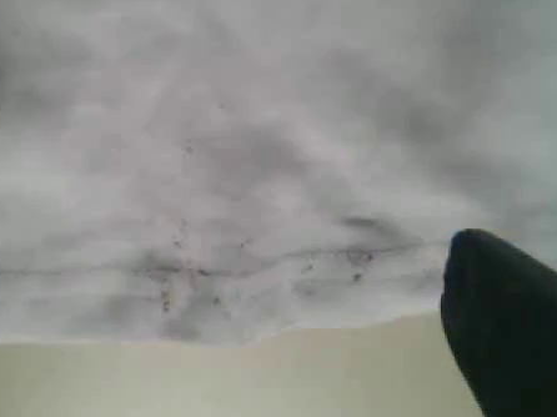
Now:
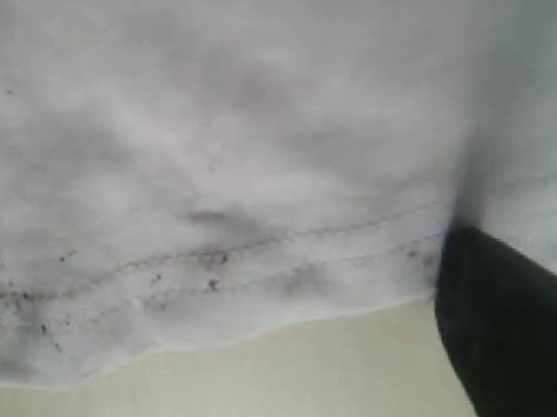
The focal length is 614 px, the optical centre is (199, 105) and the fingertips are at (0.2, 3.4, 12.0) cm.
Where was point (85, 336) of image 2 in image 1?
[246, 309]
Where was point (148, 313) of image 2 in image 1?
[296, 296]
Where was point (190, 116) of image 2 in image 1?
[360, 138]
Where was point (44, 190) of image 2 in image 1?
[234, 187]
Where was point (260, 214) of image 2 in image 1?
[404, 224]
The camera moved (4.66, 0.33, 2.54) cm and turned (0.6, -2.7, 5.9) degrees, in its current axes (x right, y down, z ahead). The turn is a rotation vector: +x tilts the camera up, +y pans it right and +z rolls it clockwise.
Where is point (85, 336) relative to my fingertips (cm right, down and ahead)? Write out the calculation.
In image 1: (246, 309)
Lens distortion: small
Corrected for the turn = (246, 309) rotated by (-0.6, 2.7, -5.9) degrees = (297, 310)
Parallax in x = 297 - 85 = 212 px
Pixels from centre = 297 - 199 = 98 px
Depth = (focal length * move right - pixels from centre * move ahead) / parallax = (614 * 4.66 - 98 * 2.54) / 212 = (2861.24 - 248.92) / 212 = 2612.32 / 212 = 12.3 cm
Right of the camera = (x - centre x) * depth / focal length = (85 - 199) * 12.3 / 614 = -2.3 cm
Down from the camera = (y - centre y) * depth / focal length = (336 - 105) * 12.3 / 614 = 4.6 cm
From the fingertips = (right, down, depth) - fingertips = (-2.3, 4.6, 12.3) - (0.2, 3.4, 12.0) = (-2.5, 1.2, 0.3) cm
Would closing now pinch that exact spot? maybe
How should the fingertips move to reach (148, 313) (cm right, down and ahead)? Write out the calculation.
In image 1: (296, 296)
Lens distortion: small
Corrected for the turn = (296, 296) rotated by (-0.6, 2.7, -5.9) degrees = (346, 292)
Parallax in x = 346 - 148 = 198 px
Pixels from centre = 346 - 199 = 147 px
Depth = (focal length * move right - pixels from centre * move ahead) / parallax = (614 * 4.66 - 147 * 2.54) / 198 = (2861.24 - 373.38) / 198 = 2487.86 / 198 = 12.6 cm
Right of the camera = (x - centre x) * depth / focal length = (148 - 199) * 12.6 / 614 = -1.0 cm
Down from the camera = (y - centre y) * depth / focal length = (313 - 105) * 12.6 / 614 = 4.3 cm
From the fingertips = (right, down, depth) - fingertips = (-1.0, 4.3, 12.6) - (0.2, 3.4, 12.0) = (-1.2, 0.9, 0.6) cm
Would closing now pinch that exact spot? maybe
